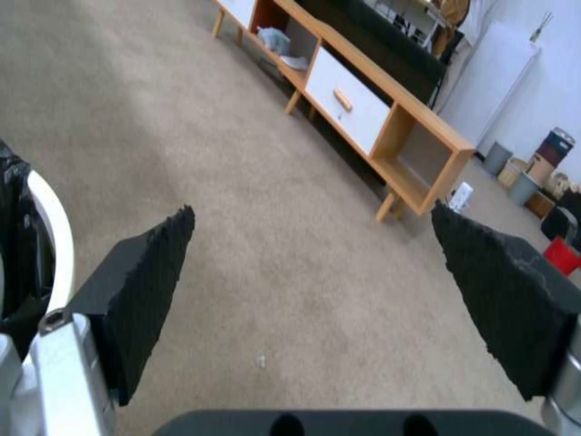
Input: What's the extra depth of point (390, 258) beyond point (256, 393) (cm)? Leave out the unit.
Output: 58.9
Input: Figure out whether point (270, 210) or point (367, 395) is nearer the camera.
Output: point (367, 395)
Input: From where this photo was taken, how far away is point (325, 293) (cm)? Leave out the unit.
Output: 90.1
Input: What is the Euclidean distance between point (390, 258) and point (552, 34) (cm)? Leave out the unit.
Output: 341.8
Input: Is distance camera to point (416, 178) smaller than 100 centimeters? Answer yes or no.
Output: No
Input: How far off is point (256, 393) from point (367, 395) (cm)? Leave out the unit.
Output: 29.8
Input: How far would I have to move to get from point (270, 210) to point (325, 293) in a straight line (cm)? Leave out the unit.
Output: 30.1
Input: How far from the camera would you say point (552, 34) is (cm)? Leave out the unit.
Output: 310.9
